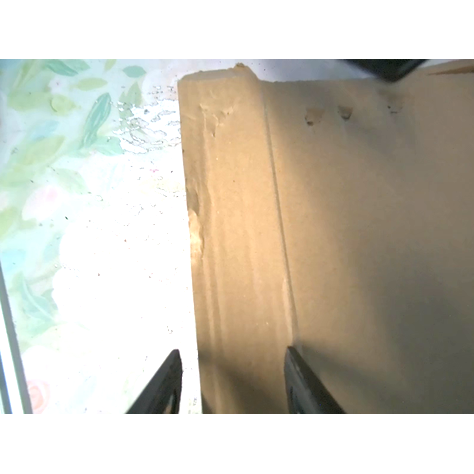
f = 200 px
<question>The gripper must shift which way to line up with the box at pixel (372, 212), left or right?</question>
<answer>I'm going with right.</answer>
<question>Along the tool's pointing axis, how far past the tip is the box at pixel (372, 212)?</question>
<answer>The box at pixel (372, 212) is 1.8 in ahead.</answer>
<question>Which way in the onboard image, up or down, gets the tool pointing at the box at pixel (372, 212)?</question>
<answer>Head up to aim at the box at pixel (372, 212).</answer>
